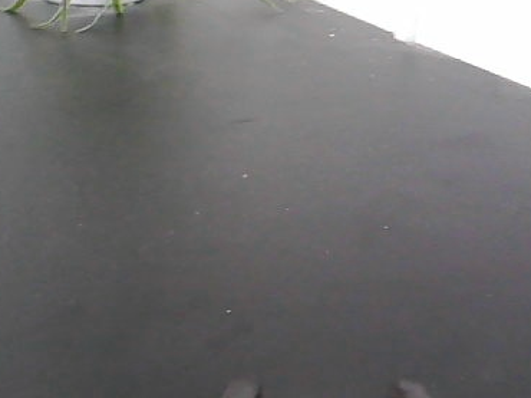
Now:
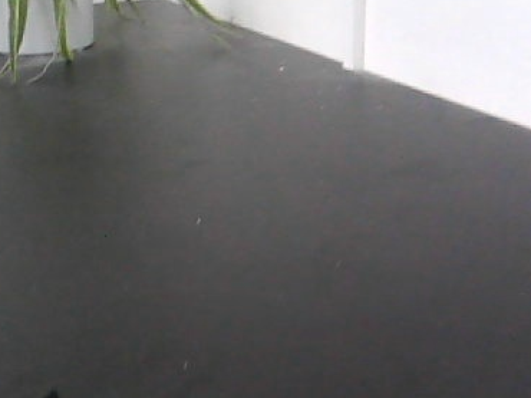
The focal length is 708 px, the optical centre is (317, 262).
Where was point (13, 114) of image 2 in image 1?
[63, 60]
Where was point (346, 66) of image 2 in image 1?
[397, 37]
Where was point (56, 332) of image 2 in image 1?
[100, 270]
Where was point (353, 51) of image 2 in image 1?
[406, 23]
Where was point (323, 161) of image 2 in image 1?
[372, 128]
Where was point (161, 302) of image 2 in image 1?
[205, 250]
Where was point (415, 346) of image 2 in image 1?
[462, 313]
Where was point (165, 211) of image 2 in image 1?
[211, 164]
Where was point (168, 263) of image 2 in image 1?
[213, 213]
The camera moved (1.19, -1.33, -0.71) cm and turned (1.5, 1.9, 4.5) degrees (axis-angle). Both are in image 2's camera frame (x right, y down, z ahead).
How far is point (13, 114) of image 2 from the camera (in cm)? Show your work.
In image 1: (63, 60)
Lens distortion: small
Without the rotation = (63, 60) rotated by (-1.5, -1.9, -4.5) degrees = (23, 99)
Parallax in y = 99 - 114 = -15 px
Pixels from centre = 99 - 262 = -163 px
Depth = (focal length * move down - pixels from centre * move ahead) / parallax = (708 * (-1.33) - (-163) * (-0.71)) / (-15) = (-941.64 - 115.73) / (-15) = -1057.37 / (-15) = 70.5 cm
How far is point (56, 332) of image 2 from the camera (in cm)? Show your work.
In image 1: (100, 270)
Lens distortion: small
Without the rotation = (100, 270) rotated by (-1.5, -1.9, -4.5) degrees = (76, 307)
Parallax in y = 307 - 332 = -25 px
Pixels from centre = 307 - 262 = 45 px
Depth = (focal length * move down - pixels from centre * move ahead) / parallax = (708 * (-1.33) - 45 * (-0.71)) / (-25) = (-941.64 - (-31.95)) / (-25) = -909.69 / (-25) = 36.4 cm
